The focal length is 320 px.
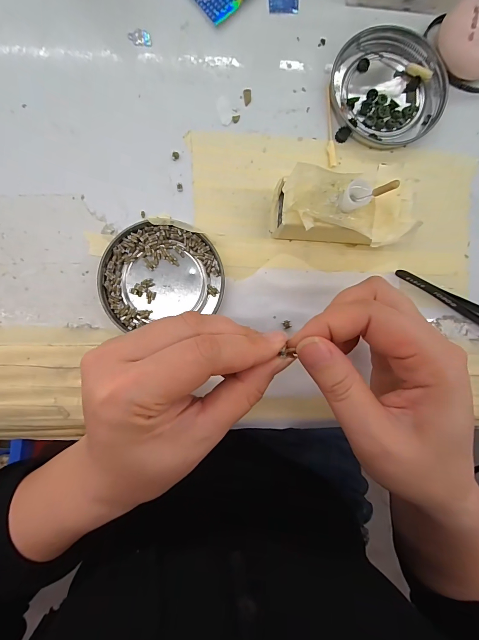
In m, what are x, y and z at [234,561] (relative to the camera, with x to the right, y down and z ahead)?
(-0.003, 0.153, 0.205)

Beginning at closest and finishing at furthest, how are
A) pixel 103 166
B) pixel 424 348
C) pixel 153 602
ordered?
pixel 424 348, pixel 153 602, pixel 103 166

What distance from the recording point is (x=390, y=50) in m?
0.228

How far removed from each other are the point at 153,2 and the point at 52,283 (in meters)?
0.204

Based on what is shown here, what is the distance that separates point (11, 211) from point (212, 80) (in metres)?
0.163

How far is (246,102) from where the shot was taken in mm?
223

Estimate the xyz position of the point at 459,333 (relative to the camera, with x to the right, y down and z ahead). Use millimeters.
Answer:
(156, 9, 229)

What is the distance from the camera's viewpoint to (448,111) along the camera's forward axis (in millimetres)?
231

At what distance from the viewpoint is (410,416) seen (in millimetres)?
150

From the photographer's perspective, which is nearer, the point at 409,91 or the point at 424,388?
the point at 424,388

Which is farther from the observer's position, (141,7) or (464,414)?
(141,7)

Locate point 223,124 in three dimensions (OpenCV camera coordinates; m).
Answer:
(-0.011, -0.135, 0.223)

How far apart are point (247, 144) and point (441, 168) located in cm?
13.8

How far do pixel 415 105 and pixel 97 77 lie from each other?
222 mm

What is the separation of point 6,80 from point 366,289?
0.270 meters

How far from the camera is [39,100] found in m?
0.218

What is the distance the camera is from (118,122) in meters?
0.221

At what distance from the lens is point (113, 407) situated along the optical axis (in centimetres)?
12.6

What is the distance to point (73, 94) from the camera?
0.720 feet

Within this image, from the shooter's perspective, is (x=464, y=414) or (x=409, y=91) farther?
(x=409, y=91)

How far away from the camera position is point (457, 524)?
170mm

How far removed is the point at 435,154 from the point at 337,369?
187 millimetres

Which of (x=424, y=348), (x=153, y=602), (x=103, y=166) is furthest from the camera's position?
(x=103, y=166)
